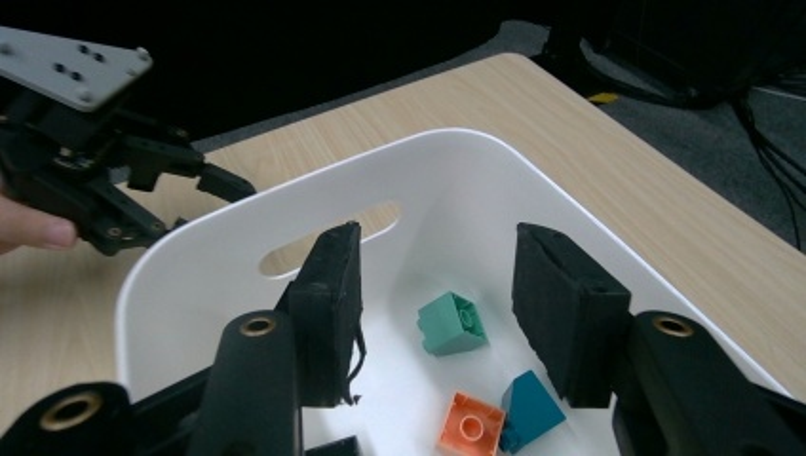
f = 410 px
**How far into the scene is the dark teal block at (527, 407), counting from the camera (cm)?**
Somewhere near 23.1 cm.

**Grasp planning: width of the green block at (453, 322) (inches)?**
roughly 1.6 in

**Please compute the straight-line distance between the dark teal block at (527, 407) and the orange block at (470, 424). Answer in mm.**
Just about 34 mm.

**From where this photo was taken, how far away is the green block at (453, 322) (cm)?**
I'd estimate 26.5 cm.

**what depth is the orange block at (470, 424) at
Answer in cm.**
Depth: 23.6 cm.

